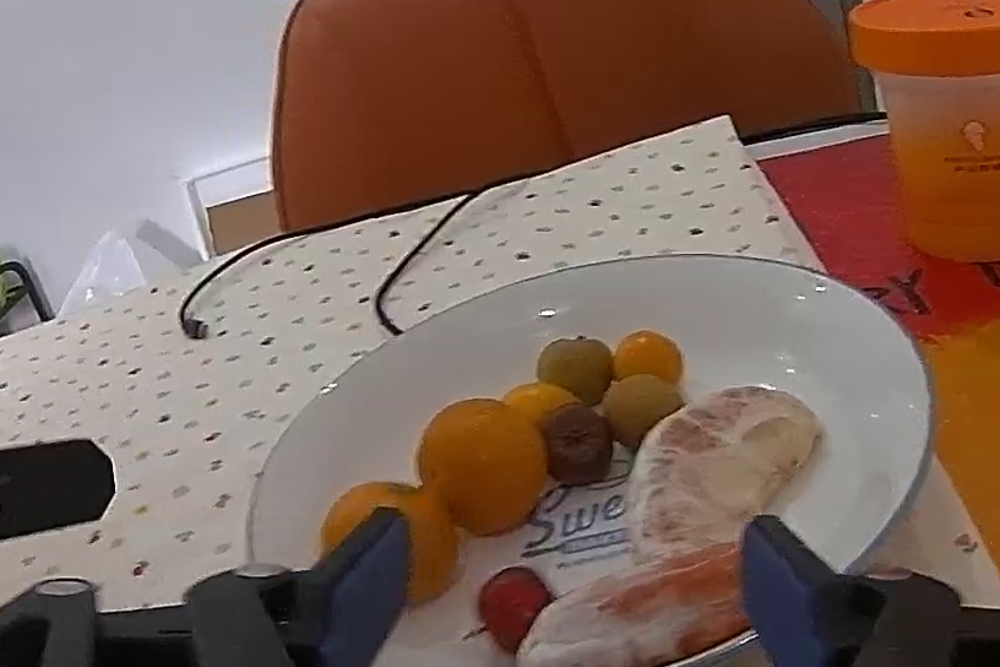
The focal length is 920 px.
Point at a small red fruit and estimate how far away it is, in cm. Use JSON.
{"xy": [515, 600], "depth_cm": 22.8}
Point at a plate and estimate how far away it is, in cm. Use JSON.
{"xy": [753, 323], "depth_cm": 31.8}
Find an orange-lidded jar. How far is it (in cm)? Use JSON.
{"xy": [963, 63], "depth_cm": 32.5}
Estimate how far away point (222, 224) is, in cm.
177.6
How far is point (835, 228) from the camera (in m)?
0.434
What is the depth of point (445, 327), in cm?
34.9
